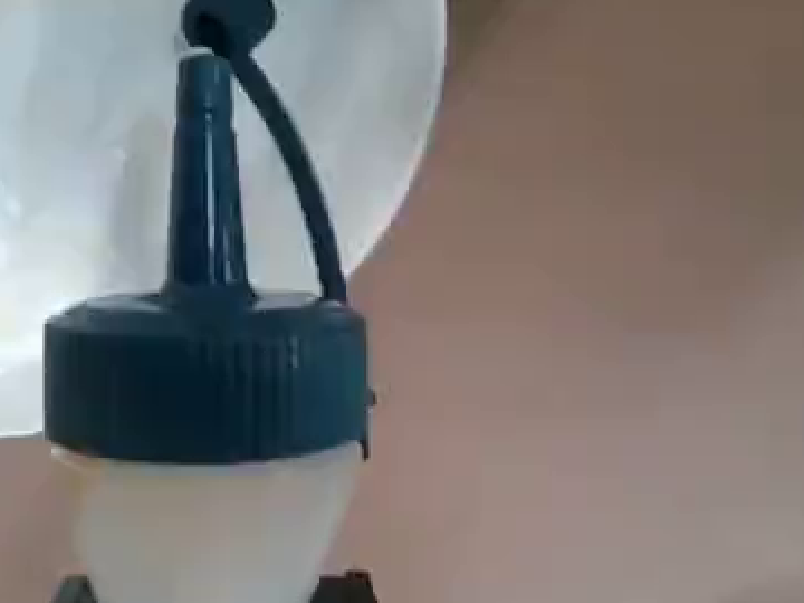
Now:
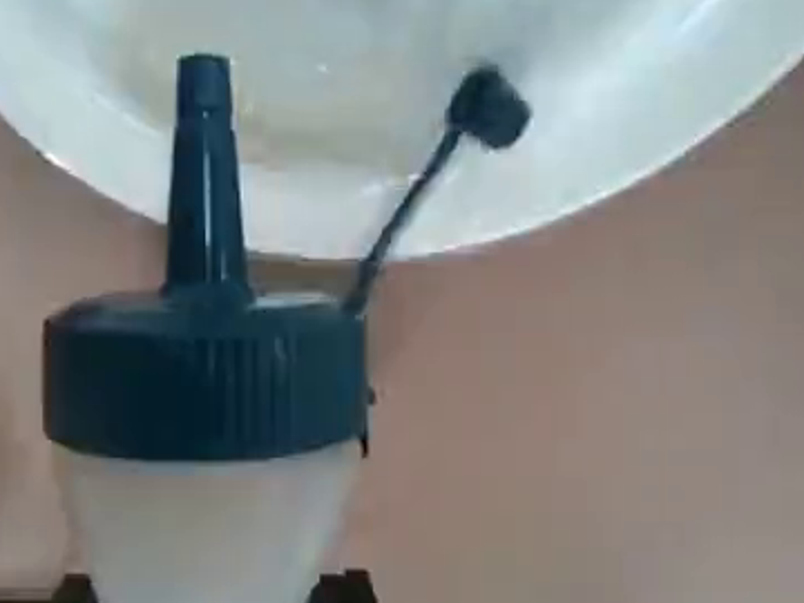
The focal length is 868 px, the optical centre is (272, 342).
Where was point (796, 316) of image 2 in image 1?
[452, 411]
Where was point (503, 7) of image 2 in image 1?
[117, 213]
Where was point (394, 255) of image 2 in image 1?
hidden
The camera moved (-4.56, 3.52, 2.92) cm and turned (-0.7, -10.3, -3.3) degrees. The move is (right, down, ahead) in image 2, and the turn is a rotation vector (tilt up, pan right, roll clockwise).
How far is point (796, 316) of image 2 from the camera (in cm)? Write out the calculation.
Same point in image 1: (452, 411)
Lens distortion: small
Without the rotation = (452, 411) rotated by (0.7, 10.3, 3.3) degrees = (618, 419)
Shift in x = 618 - 796 = -178 px
Pixels from centre = 618 - 272 = 346 px
Depth = (focal length × move right - pixels from centre × move ahead) / shift = (868 × (-4.56) - 346 × 2.92) / (-178) = (-3958.08 - 1010.32) / (-178) = -4968.4 / (-178) = 27.9 cm
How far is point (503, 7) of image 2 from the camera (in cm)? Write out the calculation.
Same point in image 1: (117, 213)
Lens distortion: small
Without the rotation = (117, 213) rotated by (0.7, 10.3, 3.3) degrees = (282, 200)
Shift in x = 282 - 503 = -221 px
Pixels from centre = 282 - 272 = 10 px
Depth = (focal length × move right - pixels from centre × move ahead) / shift = (868 × (-4.56) - 10 × 2.92) / (-221) = (-3958.08 - 29.2) / (-221) = -3987.28 / (-221) = 18.0 cm
